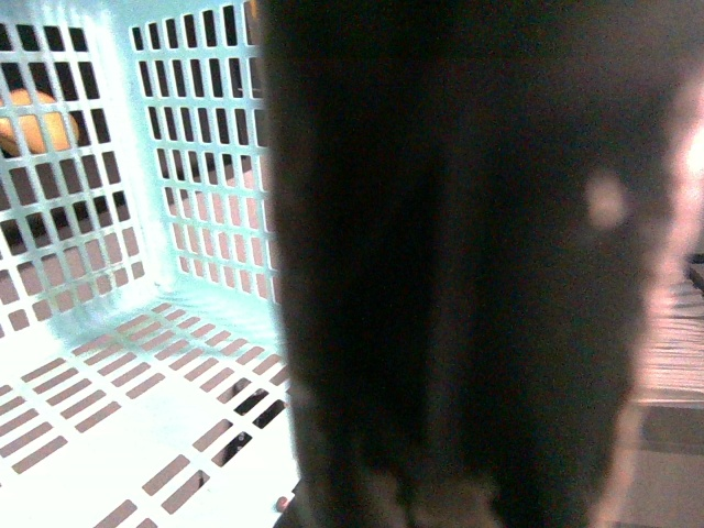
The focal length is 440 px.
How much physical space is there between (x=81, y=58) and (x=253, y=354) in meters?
0.214

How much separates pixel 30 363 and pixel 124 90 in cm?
18.8

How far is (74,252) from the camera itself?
326 millimetres

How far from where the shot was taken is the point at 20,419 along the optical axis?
0.789ft

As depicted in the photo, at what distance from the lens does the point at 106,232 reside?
1.060 feet

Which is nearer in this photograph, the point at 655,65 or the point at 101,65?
the point at 655,65

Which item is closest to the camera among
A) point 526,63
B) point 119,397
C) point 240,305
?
point 526,63

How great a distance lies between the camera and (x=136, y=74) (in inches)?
11.52

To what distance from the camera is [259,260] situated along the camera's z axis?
316 mm

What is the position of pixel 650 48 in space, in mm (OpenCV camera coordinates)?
(61, -45, 89)

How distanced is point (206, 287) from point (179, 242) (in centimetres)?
4.4

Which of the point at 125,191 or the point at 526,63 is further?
the point at 125,191

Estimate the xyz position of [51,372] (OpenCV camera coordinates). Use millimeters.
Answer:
(-185, 63, 268)

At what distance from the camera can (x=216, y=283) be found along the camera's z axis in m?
0.359

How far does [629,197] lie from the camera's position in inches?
3.99

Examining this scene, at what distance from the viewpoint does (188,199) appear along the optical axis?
0.324m

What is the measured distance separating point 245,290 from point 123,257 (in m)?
0.096

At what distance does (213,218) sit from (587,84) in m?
0.276

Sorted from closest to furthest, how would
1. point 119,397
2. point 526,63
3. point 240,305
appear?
point 526,63, point 119,397, point 240,305

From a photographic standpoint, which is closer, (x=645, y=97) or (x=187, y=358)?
(x=645, y=97)

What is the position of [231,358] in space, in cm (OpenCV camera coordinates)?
(-7.9, 5.7, 28.7)

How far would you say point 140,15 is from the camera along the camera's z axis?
0.276 metres

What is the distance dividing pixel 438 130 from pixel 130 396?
247mm
